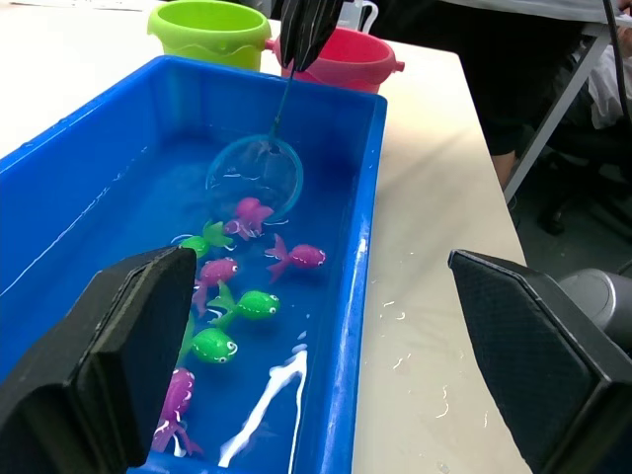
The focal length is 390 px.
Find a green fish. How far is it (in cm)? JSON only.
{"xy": [258, 305], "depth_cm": 21.3}
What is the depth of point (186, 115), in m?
0.337
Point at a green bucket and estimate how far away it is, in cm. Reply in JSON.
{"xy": [227, 34], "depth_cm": 33.6}
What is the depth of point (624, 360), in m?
0.057
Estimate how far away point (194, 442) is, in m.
0.168
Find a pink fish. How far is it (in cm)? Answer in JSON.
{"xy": [303, 256], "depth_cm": 24.6}
